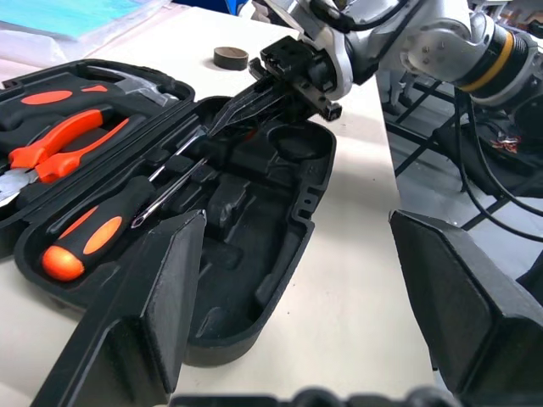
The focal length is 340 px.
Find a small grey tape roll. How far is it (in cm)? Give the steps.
Location: (229, 58)
Edges: (214, 58), (248, 58)
Span in the image = 248 - 214 = 34 px
Actual span ~ 4.9 cm
Distance = focal length * actual span / span in the image = 340 * 4.9 / 34 = 49.0 cm
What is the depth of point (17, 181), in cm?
20.5
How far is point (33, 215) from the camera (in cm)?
18.8
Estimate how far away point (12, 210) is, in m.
0.198
